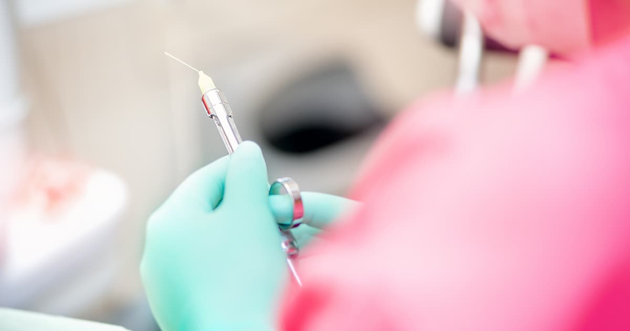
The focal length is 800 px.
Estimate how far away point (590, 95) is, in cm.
35.5
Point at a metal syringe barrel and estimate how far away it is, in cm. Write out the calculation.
Pixel: (221, 117)
Endpoints: (210, 89), (235, 149)
Size in the image = √((235 - 210)² + (149 - 89)²) = 65 px
Actual size ≈ 3.8 cm
Depth = focal length × actual size / size in the image = 800 × 3.8 / 65 = 46.8 cm
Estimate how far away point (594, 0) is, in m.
0.427
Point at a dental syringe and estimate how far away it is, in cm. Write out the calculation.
Pixel: (232, 142)
Endpoints: (164, 51), (300, 284)
Size in the image = √((300 - 164)² + (284 - 51)²) = 270 px
Actual size ≈ 15.6 cm
Depth = focal length × actual size / size in the image = 800 × 15.6 / 270 = 46.2 cm
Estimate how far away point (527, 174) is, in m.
0.349
